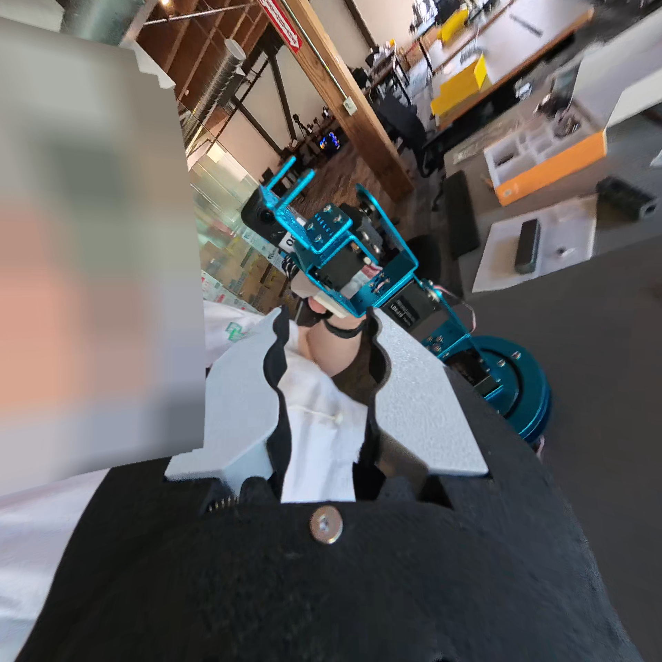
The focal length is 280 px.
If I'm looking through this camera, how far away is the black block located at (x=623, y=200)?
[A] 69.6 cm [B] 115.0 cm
A
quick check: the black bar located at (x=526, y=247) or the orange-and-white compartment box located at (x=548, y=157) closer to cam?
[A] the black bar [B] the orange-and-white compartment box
A
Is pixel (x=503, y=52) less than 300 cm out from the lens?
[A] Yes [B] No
A
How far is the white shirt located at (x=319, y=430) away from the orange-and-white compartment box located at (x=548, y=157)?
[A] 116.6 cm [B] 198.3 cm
A
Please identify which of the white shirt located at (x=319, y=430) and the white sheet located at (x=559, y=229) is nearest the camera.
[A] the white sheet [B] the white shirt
B
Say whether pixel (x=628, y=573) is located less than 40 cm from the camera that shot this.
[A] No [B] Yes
B
